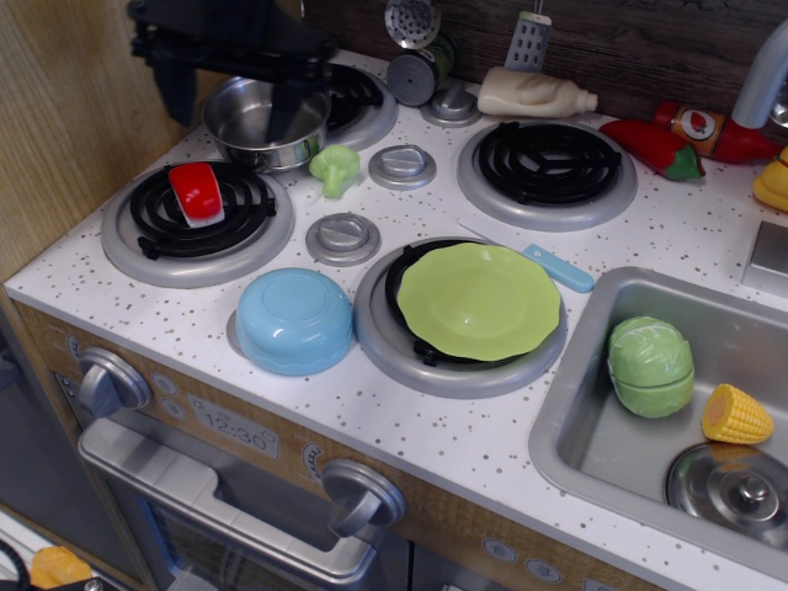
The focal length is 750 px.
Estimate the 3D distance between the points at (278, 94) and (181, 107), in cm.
5.8
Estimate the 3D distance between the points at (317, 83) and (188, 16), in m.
0.071
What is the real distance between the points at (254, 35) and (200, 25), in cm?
3.0
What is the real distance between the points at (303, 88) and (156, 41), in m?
0.076
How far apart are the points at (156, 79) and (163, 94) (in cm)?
1.1
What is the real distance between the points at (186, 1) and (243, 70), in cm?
4.2
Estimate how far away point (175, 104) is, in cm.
40.3
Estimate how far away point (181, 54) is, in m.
0.381
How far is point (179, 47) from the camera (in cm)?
38.3
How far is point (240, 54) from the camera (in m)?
0.390
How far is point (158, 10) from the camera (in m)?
0.368
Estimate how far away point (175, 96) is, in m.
0.398
